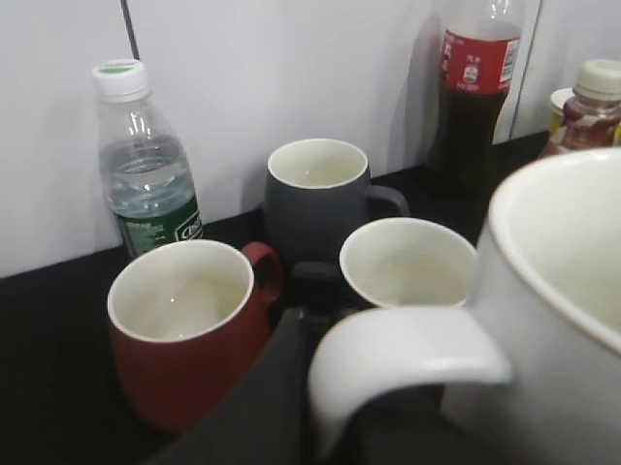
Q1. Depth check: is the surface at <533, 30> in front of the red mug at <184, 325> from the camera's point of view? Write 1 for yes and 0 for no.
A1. 0

